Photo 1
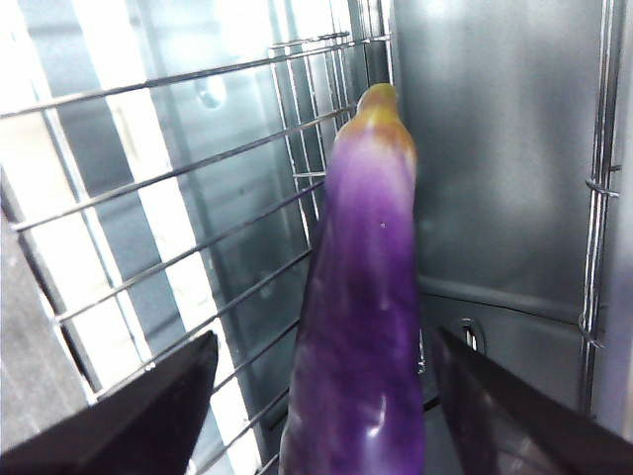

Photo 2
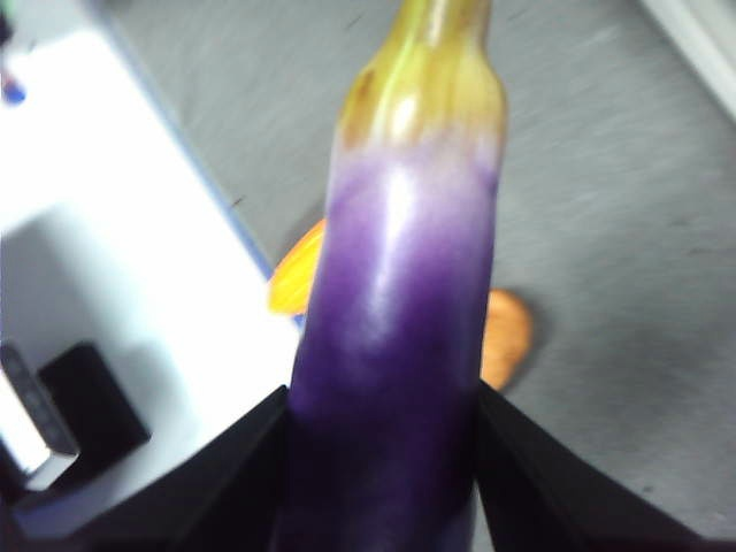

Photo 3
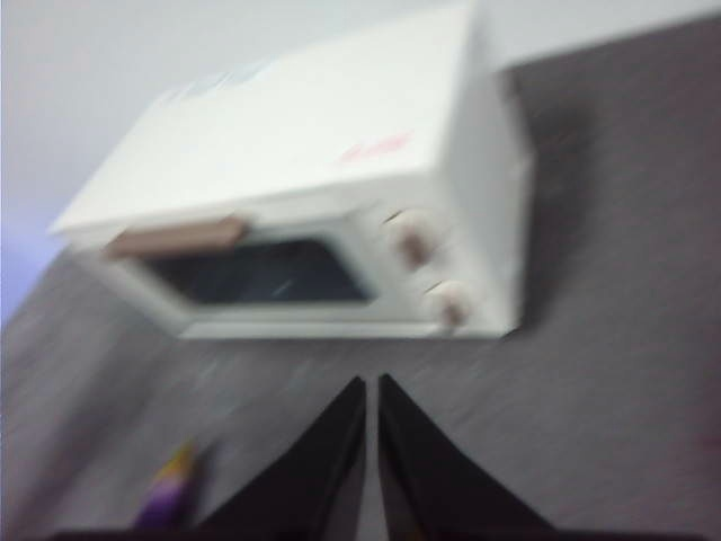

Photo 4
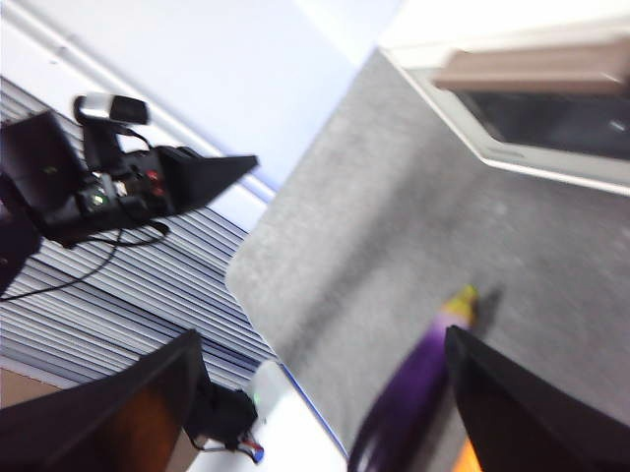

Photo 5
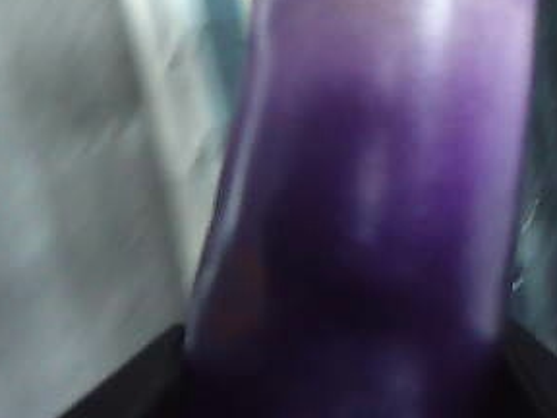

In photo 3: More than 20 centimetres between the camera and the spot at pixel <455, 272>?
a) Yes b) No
a
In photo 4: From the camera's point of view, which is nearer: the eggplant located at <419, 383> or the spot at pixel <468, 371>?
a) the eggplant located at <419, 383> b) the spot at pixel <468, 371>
b
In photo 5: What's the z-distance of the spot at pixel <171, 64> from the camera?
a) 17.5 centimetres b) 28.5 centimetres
b
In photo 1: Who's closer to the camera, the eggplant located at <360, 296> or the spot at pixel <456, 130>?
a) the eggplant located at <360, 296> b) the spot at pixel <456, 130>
a
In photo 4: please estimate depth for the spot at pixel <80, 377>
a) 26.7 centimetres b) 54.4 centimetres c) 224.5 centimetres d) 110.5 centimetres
d
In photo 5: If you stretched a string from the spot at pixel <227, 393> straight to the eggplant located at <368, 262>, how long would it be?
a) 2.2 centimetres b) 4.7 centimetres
a
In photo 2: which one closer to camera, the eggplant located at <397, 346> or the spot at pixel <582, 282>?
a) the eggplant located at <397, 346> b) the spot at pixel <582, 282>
a
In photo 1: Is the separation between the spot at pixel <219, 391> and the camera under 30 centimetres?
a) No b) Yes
b
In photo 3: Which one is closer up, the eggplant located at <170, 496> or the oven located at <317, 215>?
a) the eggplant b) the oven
b
